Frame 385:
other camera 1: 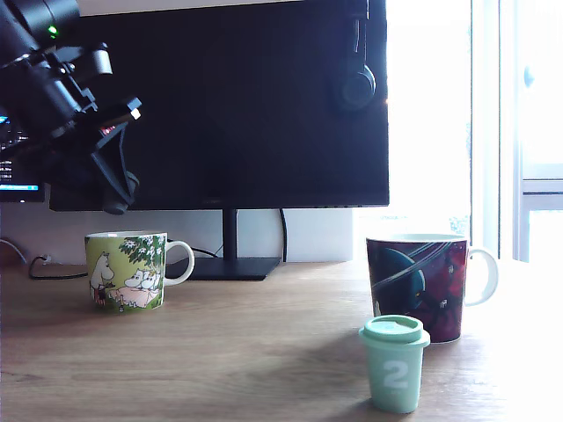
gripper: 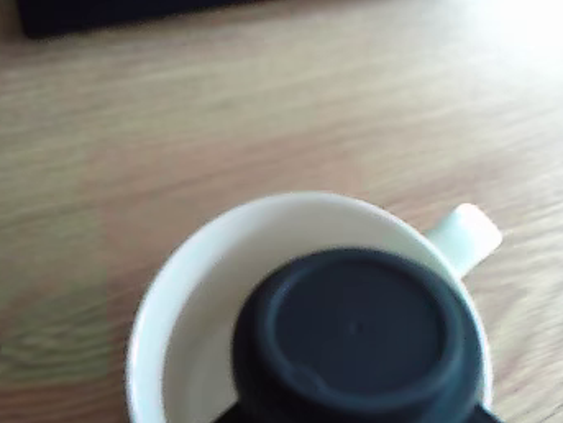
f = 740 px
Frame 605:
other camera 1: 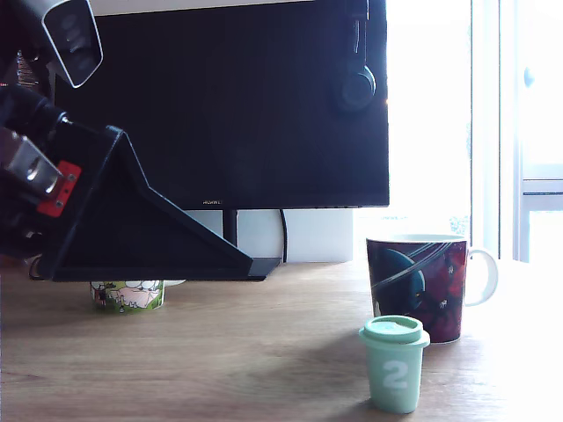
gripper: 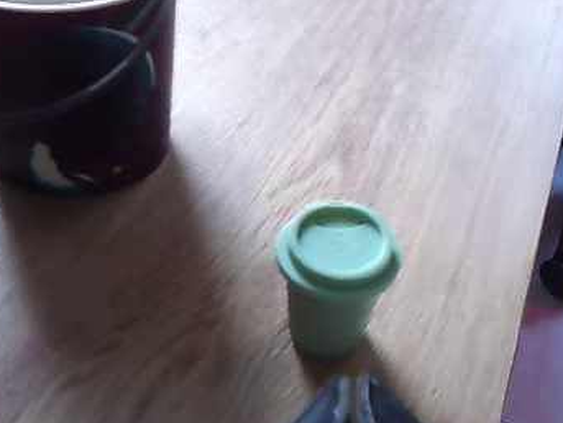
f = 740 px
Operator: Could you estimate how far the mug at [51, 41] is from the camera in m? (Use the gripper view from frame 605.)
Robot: 0.23
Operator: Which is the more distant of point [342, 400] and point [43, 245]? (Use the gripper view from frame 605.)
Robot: point [43, 245]
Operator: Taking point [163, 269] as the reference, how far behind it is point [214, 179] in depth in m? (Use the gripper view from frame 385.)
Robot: 0.09
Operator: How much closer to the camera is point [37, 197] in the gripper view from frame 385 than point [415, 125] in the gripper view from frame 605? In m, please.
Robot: 0.08
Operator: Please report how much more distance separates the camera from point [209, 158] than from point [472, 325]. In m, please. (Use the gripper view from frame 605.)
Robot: 0.06
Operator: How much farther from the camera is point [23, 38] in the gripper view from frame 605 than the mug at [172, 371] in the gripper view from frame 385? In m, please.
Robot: 0.04
